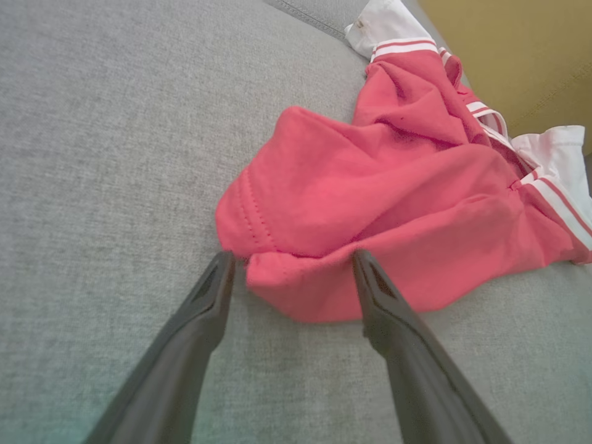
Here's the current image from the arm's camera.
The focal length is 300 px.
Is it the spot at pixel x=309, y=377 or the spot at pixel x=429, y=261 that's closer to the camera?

spot at pixel x=309, y=377

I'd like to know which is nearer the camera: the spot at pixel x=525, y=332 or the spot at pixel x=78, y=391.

spot at pixel x=78, y=391

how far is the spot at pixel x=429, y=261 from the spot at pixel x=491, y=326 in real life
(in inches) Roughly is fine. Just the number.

4

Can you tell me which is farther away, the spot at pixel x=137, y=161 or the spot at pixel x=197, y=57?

spot at pixel x=197, y=57

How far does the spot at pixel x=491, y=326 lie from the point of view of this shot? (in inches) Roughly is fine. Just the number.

7

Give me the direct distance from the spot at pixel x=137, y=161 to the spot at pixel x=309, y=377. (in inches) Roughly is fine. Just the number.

4

